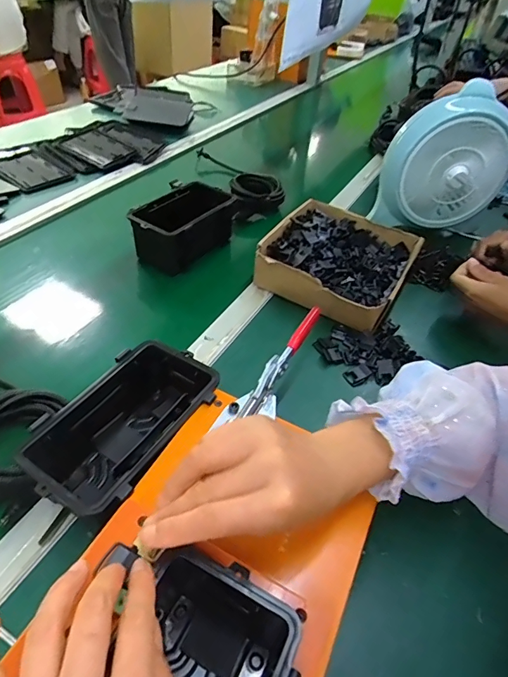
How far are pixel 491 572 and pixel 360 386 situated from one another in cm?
23.2

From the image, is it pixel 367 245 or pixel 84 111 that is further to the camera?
pixel 84 111

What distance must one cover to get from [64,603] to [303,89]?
1.640 m

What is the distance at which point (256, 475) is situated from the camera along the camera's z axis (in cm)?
25.4

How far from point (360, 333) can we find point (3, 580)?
482mm

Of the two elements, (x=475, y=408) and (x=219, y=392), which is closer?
(x=475, y=408)

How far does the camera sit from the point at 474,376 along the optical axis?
0.364m

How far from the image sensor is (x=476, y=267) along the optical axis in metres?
0.621

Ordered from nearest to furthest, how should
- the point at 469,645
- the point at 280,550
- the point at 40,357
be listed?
the point at 280,550 < the point at 469,645 < the point at 40,357

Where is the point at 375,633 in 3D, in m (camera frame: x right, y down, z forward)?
(0.103, 0.250, 0.358)

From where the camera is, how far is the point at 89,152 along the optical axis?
3.060 ft

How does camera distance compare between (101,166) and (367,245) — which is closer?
(367,245)

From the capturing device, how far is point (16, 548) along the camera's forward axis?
383mm

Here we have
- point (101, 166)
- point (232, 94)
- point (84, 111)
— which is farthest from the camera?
point (232, 94)

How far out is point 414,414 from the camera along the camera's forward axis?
34.2cm

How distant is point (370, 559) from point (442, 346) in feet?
1.149

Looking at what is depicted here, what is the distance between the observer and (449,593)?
14.95 inches

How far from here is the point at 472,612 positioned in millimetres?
368

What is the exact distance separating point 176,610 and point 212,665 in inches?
1.76

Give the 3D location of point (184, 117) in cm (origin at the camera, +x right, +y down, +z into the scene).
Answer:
(-18.5, -58.5, 111.5)

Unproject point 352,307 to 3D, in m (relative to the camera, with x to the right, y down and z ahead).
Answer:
(0.135, -0.043, 0.580)

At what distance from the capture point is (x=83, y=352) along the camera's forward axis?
69.2cm

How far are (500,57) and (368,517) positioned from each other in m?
1.320
